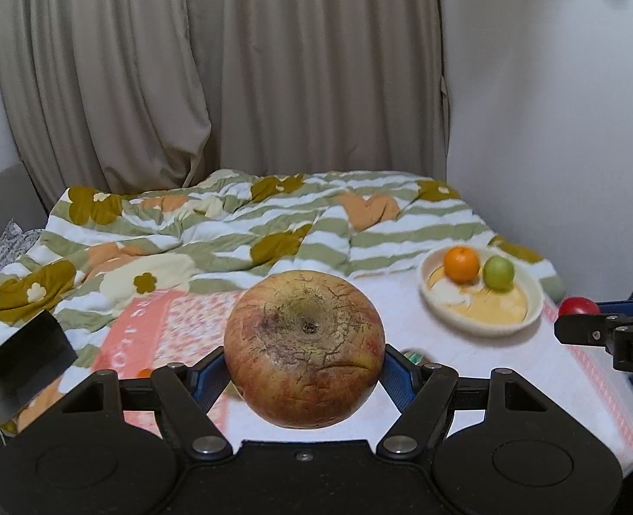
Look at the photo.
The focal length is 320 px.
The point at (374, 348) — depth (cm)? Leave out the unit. 12.0
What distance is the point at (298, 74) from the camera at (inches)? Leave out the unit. 51.0
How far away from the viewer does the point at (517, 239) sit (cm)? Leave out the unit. 102.4
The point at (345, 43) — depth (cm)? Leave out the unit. 121.7
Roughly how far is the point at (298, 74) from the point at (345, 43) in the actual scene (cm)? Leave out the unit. 25.9
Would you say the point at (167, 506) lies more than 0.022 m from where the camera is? Yes.
